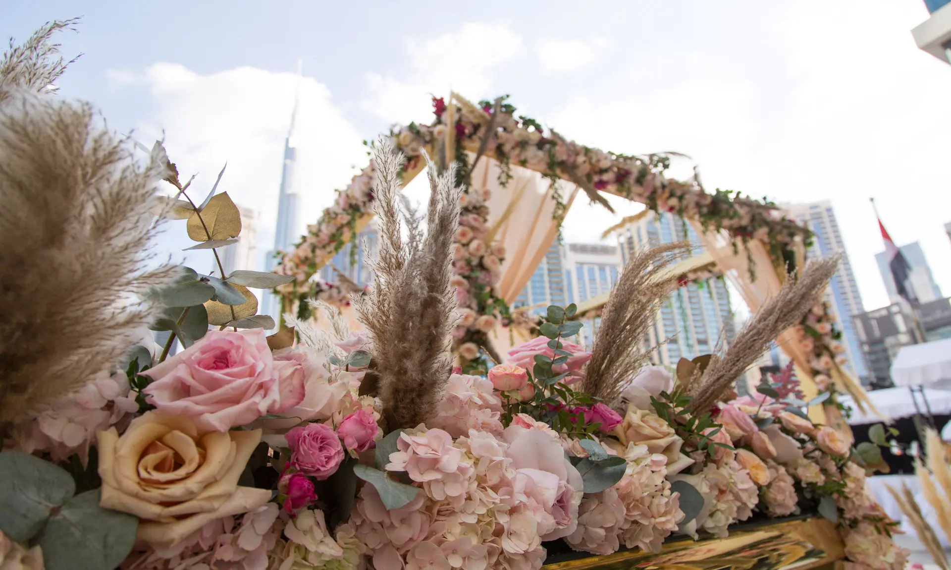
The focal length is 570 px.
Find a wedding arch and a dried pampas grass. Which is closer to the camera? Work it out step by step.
Wedding arch: pixel (536, 211), depth ≈ 291.6 cm
Dried pampas grass: pixel (412, 293), depth ≈ 76.7 cm
Comparison: 76.7 < 291.6
Answer: dried pampas grass
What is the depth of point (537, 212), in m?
2.91
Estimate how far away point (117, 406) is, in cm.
75.4
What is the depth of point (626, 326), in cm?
95.7
